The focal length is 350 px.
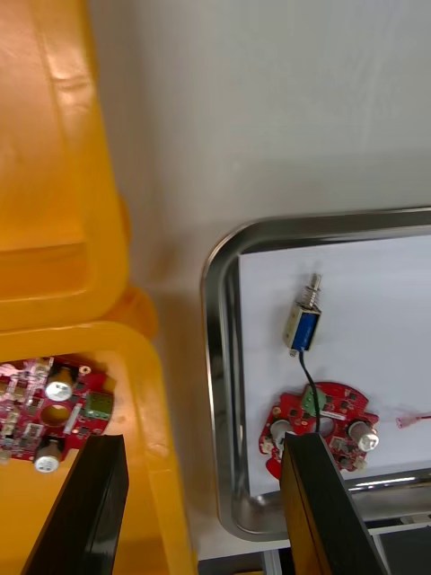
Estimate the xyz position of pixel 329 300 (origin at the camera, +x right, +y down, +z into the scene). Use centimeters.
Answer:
(8.1, 1.5, 23.5)

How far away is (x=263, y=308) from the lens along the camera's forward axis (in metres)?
0.23

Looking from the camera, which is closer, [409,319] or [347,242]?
[347,242]

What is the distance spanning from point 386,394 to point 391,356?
0.04m

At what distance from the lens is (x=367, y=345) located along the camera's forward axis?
0.822 ft

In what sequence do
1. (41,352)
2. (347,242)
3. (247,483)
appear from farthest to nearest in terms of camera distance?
(247,483)
(347,242)
(41,352)

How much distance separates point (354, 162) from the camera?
0.682 ft

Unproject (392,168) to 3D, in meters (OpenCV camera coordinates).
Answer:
(0.112, -0.066, 0.211)

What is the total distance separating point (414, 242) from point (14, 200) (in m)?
0.24

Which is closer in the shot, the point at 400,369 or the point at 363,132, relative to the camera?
the point at 363,132

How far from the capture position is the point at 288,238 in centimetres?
19.1

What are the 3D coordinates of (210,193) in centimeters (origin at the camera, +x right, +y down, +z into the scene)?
(0.2, -5.0, 20.7)

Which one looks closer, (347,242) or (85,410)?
(347,242)

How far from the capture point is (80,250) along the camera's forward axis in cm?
20.2

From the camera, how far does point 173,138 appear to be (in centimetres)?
19.5

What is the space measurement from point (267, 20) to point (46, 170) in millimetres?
140

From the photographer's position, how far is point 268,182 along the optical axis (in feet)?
0.68

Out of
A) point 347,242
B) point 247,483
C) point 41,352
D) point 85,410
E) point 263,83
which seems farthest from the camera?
point 247,483

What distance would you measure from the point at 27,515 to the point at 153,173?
0.28m

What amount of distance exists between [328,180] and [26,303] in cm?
17.5

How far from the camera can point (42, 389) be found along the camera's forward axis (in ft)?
0.74

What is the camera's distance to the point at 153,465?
189 millimetres

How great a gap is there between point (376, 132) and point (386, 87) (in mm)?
24
